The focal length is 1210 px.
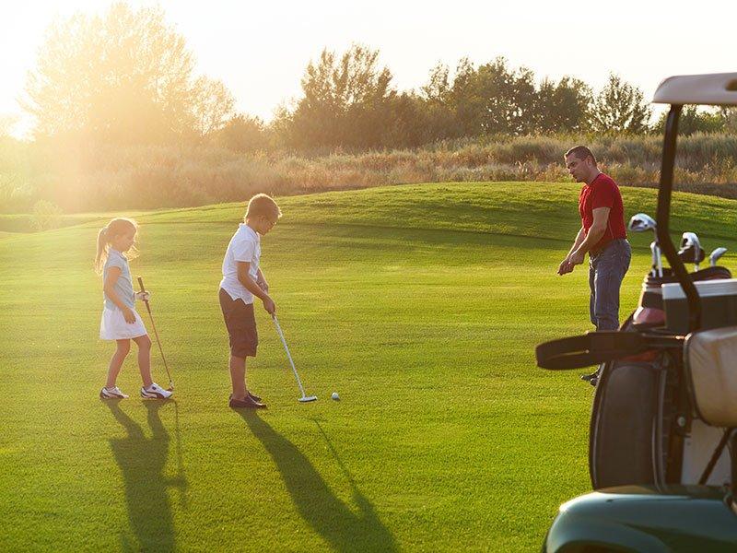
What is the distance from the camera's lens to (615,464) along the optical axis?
162 inches

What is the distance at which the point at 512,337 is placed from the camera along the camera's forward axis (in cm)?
1431

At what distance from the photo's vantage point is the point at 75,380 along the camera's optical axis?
1192 cm

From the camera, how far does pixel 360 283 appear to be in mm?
22641

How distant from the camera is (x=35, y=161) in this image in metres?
62.4

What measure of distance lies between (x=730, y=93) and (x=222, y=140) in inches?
2853

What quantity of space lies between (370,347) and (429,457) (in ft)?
19.2

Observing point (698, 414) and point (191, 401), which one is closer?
point (698, 414)

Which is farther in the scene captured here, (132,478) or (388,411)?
(388,411)

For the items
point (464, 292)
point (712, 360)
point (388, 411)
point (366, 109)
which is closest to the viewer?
point (712, 360)

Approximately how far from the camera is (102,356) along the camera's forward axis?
13.8 meters

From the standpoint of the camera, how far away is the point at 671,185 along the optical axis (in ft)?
12.9

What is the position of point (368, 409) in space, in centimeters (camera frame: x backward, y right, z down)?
(-978, 0, 107)

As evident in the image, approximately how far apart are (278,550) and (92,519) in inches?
47.8

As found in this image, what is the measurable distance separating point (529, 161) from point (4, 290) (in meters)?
34.6

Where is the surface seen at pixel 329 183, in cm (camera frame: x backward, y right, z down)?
(-5162, -166, -394)

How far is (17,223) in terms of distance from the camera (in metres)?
46.0

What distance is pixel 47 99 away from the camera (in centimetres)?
7244

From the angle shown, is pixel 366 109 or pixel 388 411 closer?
pixel 388 411

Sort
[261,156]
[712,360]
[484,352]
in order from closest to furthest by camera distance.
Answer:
[712,360] → [484,352] → [261,156]

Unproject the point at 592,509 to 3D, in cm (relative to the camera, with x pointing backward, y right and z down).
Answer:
(-369, 68, 71)

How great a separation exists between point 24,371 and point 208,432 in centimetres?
423

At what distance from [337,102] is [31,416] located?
66514 millimetres
